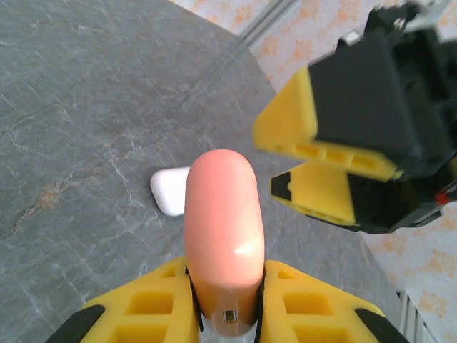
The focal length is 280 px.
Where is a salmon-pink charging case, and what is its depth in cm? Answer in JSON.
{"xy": [224, 243], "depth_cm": 6.7}
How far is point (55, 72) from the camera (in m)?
0.250
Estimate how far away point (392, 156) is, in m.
0.101
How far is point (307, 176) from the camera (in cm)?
20.7
